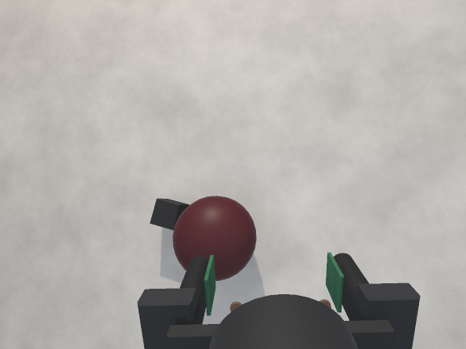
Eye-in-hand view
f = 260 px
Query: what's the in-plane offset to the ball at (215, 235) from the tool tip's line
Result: 3.6 centimeters to the left and 0.7 centimeters up, then it's aligned.
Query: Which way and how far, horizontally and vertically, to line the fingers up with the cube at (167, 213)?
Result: Correction is 8.6 centimeters to the left and 0.2 centimeters up.
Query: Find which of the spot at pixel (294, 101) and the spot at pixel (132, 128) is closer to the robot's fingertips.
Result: The spot at pixel (294, 101) is nearer.
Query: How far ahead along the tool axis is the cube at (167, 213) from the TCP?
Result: Something like 8.1 centimeters.
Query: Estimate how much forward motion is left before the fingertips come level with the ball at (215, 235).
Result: 2.9 centimeters along the approach axis.
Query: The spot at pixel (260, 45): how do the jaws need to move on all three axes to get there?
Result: That's 0.1 centimeters to the left, 15.3 centimeters up and 15.0 centimeters forward.
